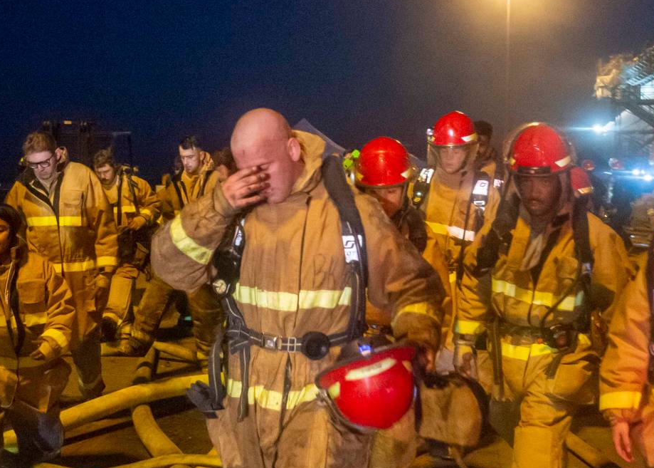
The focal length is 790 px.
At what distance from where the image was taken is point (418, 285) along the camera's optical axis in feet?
9.01

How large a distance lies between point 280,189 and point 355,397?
76 cm

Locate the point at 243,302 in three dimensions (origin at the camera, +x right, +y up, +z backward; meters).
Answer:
(-0.29, -0.24, -2.74)

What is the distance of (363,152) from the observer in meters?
4.82

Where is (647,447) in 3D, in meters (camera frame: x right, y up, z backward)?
(1.24, -0.83, -2.97)

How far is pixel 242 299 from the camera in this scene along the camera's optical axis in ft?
9.00

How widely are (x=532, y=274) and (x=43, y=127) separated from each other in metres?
7.67

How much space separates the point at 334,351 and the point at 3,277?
2.59 m

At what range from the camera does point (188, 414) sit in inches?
242

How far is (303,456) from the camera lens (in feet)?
8.27

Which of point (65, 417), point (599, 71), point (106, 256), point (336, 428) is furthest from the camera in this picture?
point (599, 71)

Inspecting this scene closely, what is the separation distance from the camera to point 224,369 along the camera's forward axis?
2.77m

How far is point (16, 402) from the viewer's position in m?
4.43

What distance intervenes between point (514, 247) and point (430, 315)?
1.13 metres

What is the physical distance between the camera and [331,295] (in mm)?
2635

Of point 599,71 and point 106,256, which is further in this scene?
point 599,71

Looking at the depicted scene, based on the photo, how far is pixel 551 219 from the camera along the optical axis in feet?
11.8

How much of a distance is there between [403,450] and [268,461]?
884mm

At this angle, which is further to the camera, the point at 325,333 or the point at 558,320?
the point at 558,320

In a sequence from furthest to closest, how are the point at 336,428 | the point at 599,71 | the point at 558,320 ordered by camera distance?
the point at 599,71 > the point at 558,320 > the point at 336,428

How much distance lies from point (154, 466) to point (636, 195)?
21.6 m

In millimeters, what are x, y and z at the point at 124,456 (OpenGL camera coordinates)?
(-1341, -1481, -5232)

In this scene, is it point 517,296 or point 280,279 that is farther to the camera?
point 517,296
